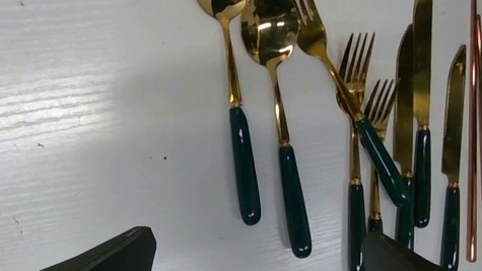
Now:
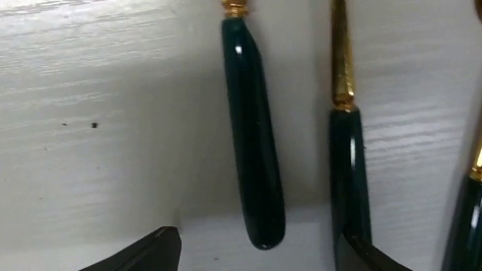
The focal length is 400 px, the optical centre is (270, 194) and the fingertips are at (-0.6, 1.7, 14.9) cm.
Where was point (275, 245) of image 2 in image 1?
[255, 223]
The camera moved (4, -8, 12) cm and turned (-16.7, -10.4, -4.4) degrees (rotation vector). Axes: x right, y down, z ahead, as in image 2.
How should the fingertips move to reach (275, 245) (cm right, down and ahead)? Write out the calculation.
Same point in image 1: (255, 223)
Lens distortion: small
Without the rotation = (255, 223) rotated by (16.7, 10.4, 4.4) degrees = (331, 106)
Disparity in y = 106 - 245 = -139 px
Pixels from centre = 106 - 194 = -88 px
Depth = (focal length * move down - pixels from centre * move ahead) / disparity = (400 * (-8) - (-88) * 12) / (-139) = (-3200 - (-1056)) / (-139) = -2144 / (-139) = 15.4 cm
Right of the camera = (x - centre x) * depth / focal length = (275 - 270) * 15.4 / 400 = 0.2 cm
Down from the camera = (y - centre y) * depth / focal length = (245 - 194) * 15.4 / 400 = 2.0 cm
From the fingertips = (right, down, depth) - fingertips = (0.2, 2.0, 15.4) - (-0.6, 1.7, 14.9) = (0.8, 0.3, 0.5) cm
Is that point where the fingertips would close? yes
